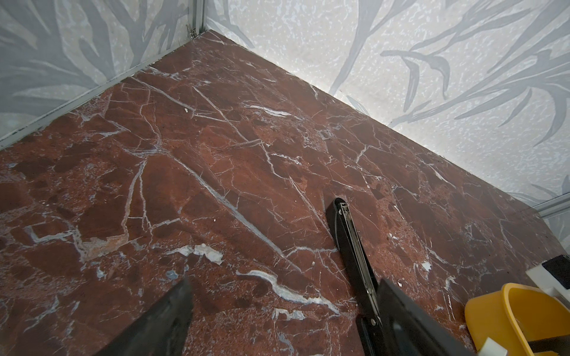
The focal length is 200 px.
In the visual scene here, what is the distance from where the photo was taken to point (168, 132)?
280 millimetres

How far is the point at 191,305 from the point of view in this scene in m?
0.095

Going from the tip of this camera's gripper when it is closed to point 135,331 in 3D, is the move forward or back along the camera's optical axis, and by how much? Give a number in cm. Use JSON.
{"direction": "back", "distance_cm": 2.9}

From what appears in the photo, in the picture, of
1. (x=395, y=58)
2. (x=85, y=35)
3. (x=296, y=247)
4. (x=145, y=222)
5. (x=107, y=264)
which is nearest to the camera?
(x=107, y=264)

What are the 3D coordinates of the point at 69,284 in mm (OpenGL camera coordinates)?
(-176, -82, -163)

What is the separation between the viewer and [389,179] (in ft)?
1.394

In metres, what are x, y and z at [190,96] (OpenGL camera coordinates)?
(-0.158, 0.127, -0.337)

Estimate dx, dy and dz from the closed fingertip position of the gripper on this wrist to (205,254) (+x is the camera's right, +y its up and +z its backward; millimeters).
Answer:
(-83, -26, -119)

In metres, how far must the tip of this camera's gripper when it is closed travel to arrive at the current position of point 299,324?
0.150

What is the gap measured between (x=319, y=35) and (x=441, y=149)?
0.492m

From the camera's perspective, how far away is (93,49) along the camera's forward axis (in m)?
0.308

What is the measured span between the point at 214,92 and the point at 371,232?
0.355 m

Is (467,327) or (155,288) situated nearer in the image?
(155,288)

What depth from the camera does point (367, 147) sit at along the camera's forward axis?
46.1 cm

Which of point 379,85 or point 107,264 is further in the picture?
point 379,85

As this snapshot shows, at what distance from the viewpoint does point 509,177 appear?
64.0 centimetres

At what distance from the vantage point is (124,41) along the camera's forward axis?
13.82 inches

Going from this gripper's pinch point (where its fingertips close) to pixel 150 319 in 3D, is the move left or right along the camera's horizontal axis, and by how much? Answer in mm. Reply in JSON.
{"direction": "left", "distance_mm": 46}

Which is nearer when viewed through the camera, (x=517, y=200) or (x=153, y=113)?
(x=153, y=113)

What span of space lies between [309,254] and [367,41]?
1.603ft

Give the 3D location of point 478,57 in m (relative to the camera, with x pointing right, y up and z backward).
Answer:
(0.449, 0.258, -0.461)

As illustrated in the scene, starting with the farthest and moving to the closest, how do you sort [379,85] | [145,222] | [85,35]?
[379,85] → [85,35] → [145,222]

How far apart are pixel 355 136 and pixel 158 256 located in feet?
1.406

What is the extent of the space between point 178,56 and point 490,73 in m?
0.702

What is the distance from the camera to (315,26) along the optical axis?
48.4 centimetres

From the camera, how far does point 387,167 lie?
0.449 metres

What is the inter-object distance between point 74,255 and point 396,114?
0.694m
